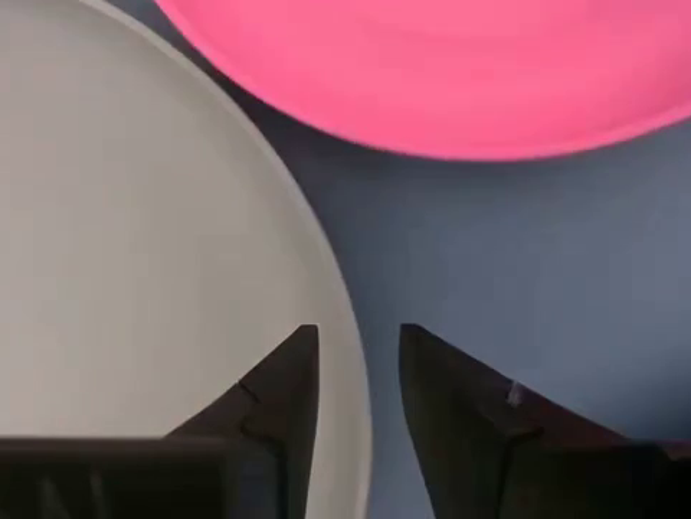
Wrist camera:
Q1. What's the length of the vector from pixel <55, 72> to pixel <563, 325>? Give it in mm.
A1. 167 mm.

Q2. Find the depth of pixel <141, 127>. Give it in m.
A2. 0.135 m.

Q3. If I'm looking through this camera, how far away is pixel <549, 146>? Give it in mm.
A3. 102 mm.

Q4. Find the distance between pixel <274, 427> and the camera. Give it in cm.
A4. 6.0 cm.

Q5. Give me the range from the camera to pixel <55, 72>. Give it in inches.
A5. 5.3 in.

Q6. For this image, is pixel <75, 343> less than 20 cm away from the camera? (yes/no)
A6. Yes.

